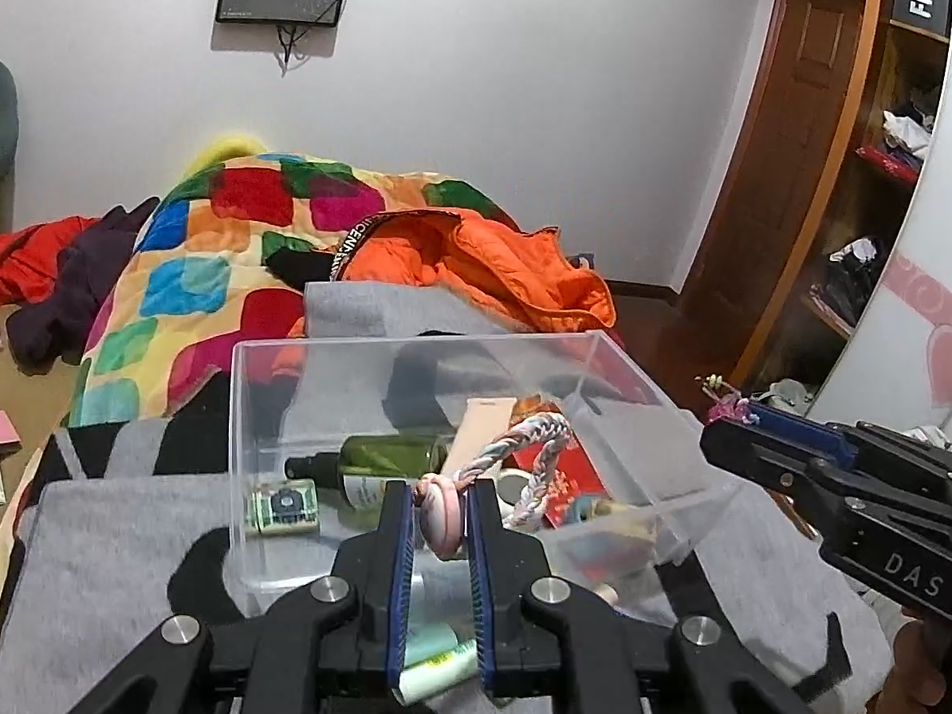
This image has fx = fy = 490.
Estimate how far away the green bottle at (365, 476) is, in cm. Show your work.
Physical size ≈ 3.9 cm
Opposite edges: (364, 435), (367, 508)
Apparent size = √((367 - 364)² + (508 - 435)²) = 73 px
Depth = focal length × physical size / apparent size = 490 × 3.9 / 73 = 26.2 cm
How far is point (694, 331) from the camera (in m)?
2.241
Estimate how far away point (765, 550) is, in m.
0.284
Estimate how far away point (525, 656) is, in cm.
6.5
